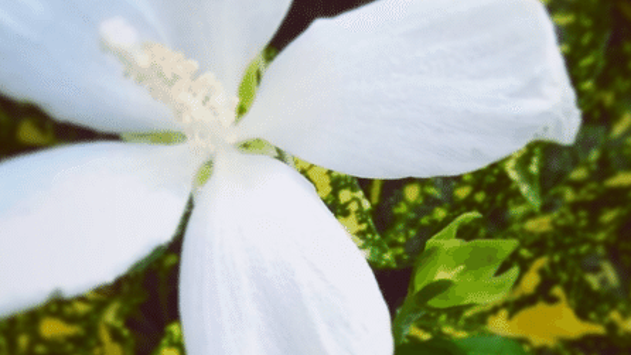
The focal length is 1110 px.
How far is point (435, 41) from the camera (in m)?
0.14
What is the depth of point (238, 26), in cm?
14.5
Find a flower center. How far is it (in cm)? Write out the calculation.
Pixel: (174, 85)
Edges: (103, 21), (232, 139)
Size in the image = √((232 − 103)² + (139 − 21)²) = 175 px
True size ≈ 2.3 cm
Distance from the camera = focal length × true size / size in the image = 1110 × 2.3 / 175 = 14.6 cm
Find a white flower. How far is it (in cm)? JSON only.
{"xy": [146, 81], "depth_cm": 14.4}
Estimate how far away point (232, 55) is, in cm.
14.7
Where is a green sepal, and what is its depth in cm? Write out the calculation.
Pixel: (463, 268)
Edges: (413, 276), (517, 246)
Size in the image = √((517 − 413)² + (276 − 246)²) = 108 px
True size ≈ 1.5 cm
Distance from the camera = focal length × true size / size in the image = 1110 × 1.5 / 108 = 15.4 cm
